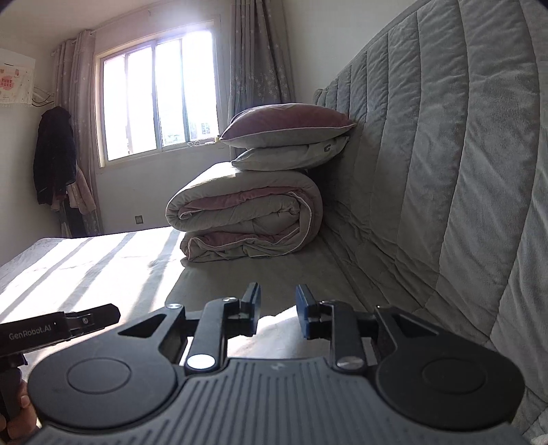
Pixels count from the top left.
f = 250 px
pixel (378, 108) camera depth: 0.6 m.
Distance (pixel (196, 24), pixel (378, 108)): 2.4 m.
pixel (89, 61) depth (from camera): 1.7 m.
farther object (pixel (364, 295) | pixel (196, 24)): Pixel (196, 24).
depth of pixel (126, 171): 2.2 m.
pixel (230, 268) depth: 0.8 m.
